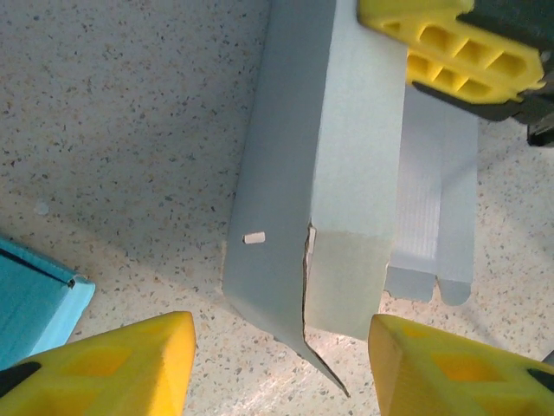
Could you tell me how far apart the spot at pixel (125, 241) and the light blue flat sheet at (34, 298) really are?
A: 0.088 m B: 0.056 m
B

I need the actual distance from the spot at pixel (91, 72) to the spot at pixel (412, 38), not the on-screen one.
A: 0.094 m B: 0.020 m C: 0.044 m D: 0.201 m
D

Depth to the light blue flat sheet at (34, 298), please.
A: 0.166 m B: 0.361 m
A

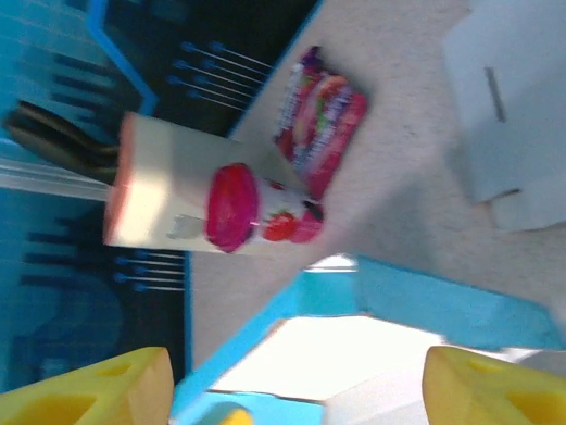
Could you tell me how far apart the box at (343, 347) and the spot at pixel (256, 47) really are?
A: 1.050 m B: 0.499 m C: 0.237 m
B

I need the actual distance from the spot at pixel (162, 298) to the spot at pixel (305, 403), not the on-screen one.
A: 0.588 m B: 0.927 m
A

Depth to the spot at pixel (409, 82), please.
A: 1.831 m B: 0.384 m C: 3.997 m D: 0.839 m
B

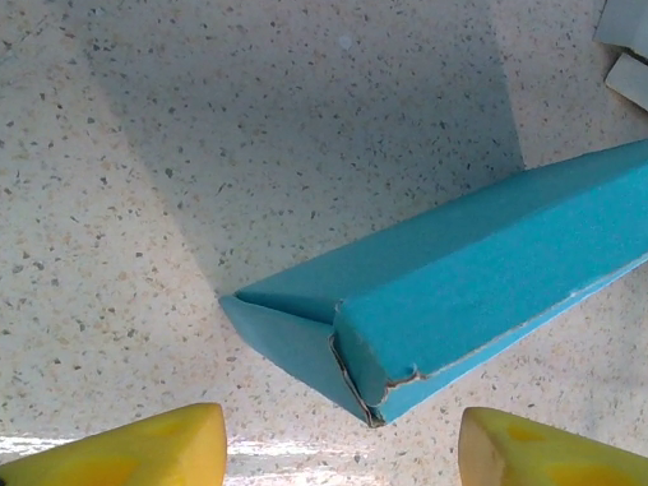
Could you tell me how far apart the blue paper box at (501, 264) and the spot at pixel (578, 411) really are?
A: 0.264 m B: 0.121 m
A

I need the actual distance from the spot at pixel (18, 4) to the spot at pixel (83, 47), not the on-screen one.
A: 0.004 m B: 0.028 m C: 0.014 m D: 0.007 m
B

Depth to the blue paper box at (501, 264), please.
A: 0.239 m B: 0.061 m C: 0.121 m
C

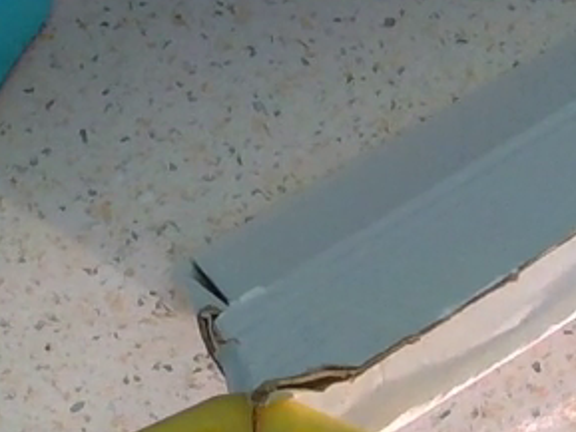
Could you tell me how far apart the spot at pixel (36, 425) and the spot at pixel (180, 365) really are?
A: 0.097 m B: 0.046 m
B

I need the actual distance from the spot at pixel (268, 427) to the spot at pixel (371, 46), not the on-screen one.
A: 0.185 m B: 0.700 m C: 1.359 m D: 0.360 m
A

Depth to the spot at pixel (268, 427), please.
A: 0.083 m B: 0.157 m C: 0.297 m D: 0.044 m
A

